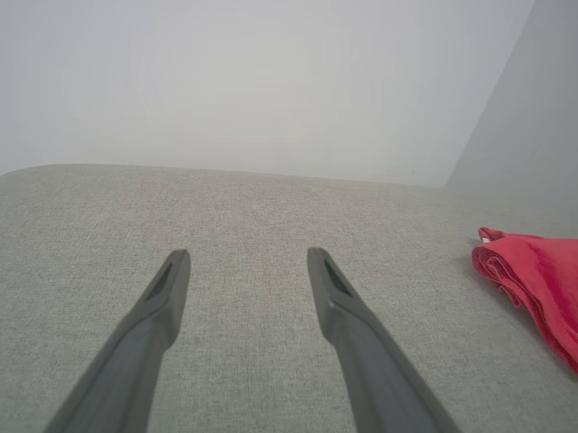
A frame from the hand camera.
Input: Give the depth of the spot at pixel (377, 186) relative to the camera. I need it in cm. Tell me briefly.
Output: Around 46.4 cm.
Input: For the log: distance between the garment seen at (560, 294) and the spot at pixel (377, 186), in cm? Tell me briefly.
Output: About 25.0 cm, straight-line.
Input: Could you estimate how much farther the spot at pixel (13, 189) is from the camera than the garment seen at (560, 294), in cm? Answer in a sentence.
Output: Depth difference is 7.1 cm.
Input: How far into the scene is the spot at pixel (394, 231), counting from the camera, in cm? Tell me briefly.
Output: Roughly 34.8 cm.
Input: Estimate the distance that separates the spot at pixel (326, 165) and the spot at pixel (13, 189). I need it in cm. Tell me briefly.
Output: 57.2 cm
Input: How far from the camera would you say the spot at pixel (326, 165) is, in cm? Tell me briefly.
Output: 69.2 cm, roughly.
